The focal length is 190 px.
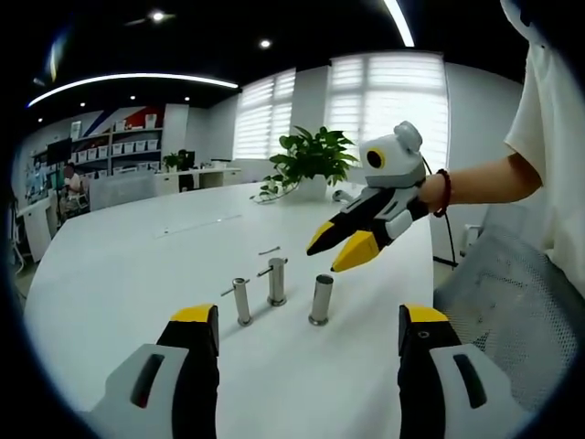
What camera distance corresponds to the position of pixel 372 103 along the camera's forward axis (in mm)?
2147

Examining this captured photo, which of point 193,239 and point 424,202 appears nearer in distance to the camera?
point 424,202

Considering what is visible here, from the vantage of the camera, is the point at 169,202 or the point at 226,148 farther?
the point at 226,148

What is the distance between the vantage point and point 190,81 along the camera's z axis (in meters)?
3.242

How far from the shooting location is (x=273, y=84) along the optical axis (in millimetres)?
3055

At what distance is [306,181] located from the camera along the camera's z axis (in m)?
0.849

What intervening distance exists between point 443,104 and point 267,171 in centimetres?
307.7

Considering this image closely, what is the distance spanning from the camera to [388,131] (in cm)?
212.3

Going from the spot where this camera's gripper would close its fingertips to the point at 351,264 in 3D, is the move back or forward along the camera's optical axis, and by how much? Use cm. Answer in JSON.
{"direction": "forward", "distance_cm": 6.5}

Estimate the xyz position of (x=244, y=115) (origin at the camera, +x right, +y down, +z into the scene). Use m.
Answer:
(-1.368, -2.385, 3.668)

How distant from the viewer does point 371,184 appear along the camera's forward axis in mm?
251

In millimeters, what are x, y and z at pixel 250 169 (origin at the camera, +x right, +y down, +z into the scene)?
(-1115, -1080, 3697)

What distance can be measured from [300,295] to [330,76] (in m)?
3.215

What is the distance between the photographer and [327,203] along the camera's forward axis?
0.879 m

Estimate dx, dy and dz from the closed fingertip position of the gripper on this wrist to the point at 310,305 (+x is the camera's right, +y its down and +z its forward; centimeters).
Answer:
(0.2, 5.5, 13.2)

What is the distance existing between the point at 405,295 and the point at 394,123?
246.1 centimetres

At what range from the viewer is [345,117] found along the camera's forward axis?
95.19 inches

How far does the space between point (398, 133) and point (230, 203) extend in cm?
70.5

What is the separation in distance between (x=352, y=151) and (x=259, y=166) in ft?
6.167

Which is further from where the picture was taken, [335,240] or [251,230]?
[251,230]

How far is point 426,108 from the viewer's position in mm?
1746

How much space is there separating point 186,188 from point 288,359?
3990 millimetres

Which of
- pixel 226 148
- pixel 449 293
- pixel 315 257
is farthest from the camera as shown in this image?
pixel 226 148

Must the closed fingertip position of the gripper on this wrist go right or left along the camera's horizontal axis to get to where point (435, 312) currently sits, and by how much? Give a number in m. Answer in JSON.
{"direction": "right", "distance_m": 0.072}

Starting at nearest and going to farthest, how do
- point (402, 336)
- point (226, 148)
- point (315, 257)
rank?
point (402, 336) < point (315, 257) < point (226, 148)

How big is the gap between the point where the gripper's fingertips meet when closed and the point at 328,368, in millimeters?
97

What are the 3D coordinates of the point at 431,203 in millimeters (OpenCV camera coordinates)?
(171, -27, 223)
